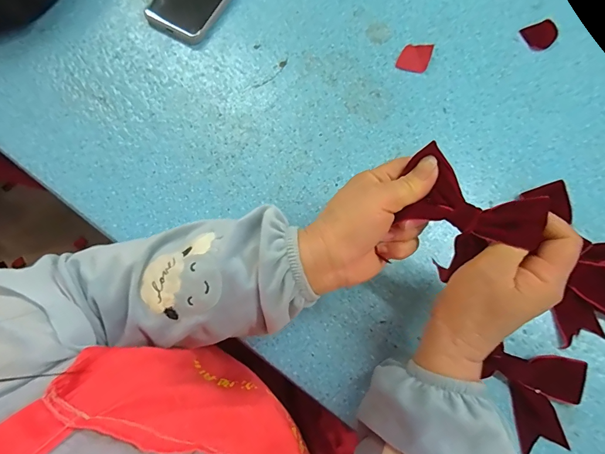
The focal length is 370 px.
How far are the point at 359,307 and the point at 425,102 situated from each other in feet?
0.774

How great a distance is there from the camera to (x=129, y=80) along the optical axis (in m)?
0.426

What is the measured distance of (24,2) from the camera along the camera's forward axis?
16.57 inches

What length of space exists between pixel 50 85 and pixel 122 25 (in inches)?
4.26

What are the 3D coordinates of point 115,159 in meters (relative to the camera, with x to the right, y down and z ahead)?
(-0.202, -0.073, 0.404)

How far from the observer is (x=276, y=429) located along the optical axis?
260mm

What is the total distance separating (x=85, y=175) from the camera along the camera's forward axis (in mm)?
398

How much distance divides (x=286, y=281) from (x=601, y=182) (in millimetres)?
357

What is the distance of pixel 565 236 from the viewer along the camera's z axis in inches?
9.70

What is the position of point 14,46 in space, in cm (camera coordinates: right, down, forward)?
(-33.7, -21.1, 43.5)

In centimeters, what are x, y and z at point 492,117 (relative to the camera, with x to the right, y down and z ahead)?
(20.9, -12.0, 40.8)

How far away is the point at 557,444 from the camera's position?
1.081 ft

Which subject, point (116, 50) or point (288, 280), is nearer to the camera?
point (288, 280)

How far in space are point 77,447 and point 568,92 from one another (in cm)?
53.5

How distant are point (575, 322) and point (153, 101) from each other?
1.609 feet

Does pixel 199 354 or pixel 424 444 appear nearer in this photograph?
pixel 424 444

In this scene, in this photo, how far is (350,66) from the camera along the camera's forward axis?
0.426 meters

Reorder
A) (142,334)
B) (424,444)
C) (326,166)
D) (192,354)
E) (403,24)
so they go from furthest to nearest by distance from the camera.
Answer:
(403,24)
(326,166)
(192,354)
(142,334)
(424,444)

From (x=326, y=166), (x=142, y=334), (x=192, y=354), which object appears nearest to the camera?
(x=142, y=334)

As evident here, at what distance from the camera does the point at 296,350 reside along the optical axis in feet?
1.155

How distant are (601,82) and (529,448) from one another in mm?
392

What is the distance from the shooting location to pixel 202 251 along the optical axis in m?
0.278

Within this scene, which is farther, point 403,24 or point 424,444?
point 403,24
